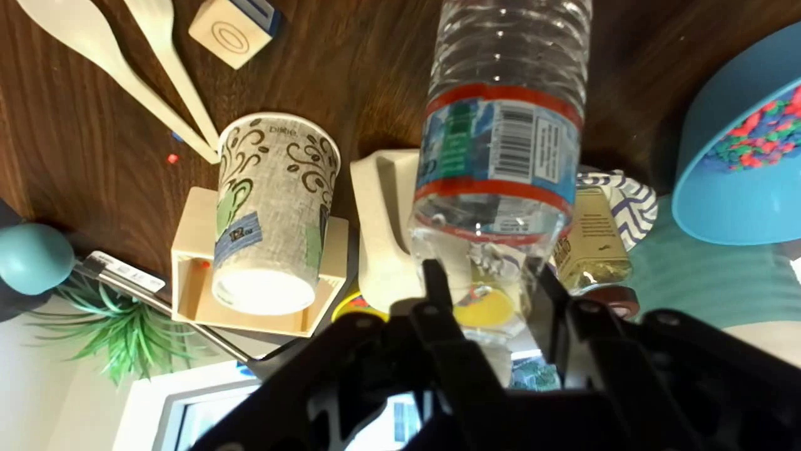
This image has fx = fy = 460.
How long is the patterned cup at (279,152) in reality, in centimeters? roughly 13.3 centimetres
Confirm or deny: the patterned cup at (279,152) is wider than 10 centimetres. no
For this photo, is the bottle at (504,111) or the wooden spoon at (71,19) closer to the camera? the bottle
